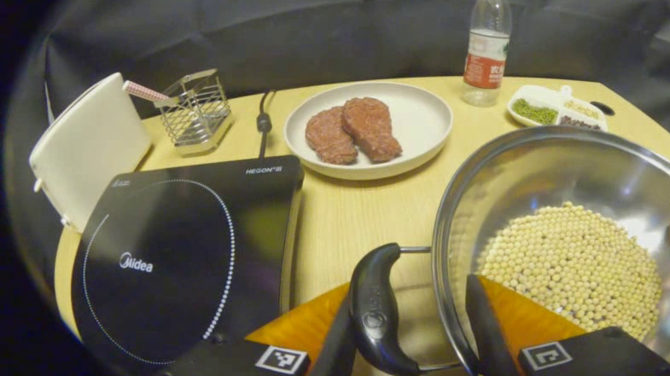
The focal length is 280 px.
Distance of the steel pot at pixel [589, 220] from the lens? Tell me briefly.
Depth: 17.0 cm.
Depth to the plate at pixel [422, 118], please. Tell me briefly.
The depth is 34.6 cm.
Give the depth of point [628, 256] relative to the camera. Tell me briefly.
It's 12.9 cm away.
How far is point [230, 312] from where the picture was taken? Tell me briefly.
14.8 cm or so.
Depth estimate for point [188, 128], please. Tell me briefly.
Around 38.5 cm.
